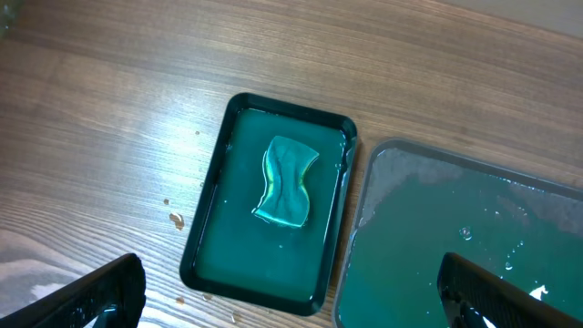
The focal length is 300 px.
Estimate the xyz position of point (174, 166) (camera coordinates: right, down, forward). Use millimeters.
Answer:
(-172, 2, 431)

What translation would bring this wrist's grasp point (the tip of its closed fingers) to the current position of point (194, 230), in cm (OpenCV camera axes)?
(-12.8, 5.3, 29.5)

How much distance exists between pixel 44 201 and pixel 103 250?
0.367 ft

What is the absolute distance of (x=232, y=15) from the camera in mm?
488

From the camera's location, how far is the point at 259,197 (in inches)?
16.72

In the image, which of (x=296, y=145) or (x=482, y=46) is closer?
(x=296, y=145)

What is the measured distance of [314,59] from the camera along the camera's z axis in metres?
0.477

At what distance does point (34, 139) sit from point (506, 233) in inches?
27.83

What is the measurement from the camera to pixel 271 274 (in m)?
0.403

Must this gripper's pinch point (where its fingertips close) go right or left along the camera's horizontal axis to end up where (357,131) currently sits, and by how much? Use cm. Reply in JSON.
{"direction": "right", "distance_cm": 9.2}

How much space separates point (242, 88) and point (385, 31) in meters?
0.258

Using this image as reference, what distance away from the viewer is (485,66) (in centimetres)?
48.6

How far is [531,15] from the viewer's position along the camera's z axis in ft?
1.652

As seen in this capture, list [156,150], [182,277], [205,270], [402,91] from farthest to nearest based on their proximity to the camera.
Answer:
[402,91] → [156,150] → [205,270] → [182,277]

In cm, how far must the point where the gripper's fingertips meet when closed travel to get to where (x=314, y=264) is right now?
33.1

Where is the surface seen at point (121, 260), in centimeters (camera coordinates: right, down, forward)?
(-5.0, 2.8, 8.5)

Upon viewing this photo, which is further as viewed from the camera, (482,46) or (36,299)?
(482,46)

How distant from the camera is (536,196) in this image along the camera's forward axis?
442mm

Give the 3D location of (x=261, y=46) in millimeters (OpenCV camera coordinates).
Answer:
(-49, -192, 478)

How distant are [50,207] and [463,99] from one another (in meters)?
0.640

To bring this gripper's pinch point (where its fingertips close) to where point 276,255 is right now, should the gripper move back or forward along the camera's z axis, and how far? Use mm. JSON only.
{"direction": "forward", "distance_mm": 313}

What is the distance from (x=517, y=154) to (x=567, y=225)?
0.123 m

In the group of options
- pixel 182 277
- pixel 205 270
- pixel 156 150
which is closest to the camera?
pixel 182 277

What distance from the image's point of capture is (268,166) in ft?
1.340

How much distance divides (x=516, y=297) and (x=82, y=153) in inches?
20.17

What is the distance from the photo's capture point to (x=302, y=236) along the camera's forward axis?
0.415m
